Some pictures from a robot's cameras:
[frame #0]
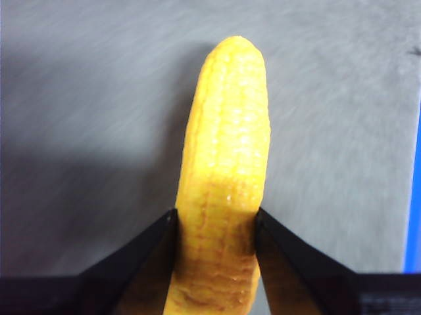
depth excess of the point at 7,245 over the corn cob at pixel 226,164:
0.042 meters
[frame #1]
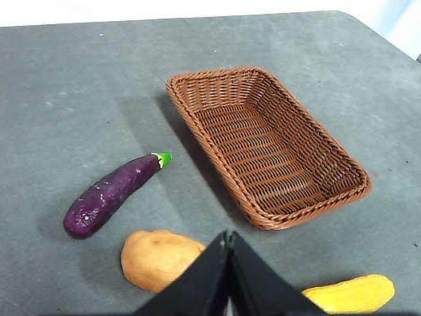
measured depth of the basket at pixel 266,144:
0.574 meters
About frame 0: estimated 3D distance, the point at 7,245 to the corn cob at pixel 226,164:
0.132 meters
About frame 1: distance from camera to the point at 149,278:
0.351 meters
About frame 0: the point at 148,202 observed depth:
0.166 meters
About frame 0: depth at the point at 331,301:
0.064 meters
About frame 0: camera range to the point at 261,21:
0.170 meters
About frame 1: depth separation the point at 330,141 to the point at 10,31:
0.135 meters
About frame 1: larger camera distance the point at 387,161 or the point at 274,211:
the point at 387,161
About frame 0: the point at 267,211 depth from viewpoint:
0.172 meters
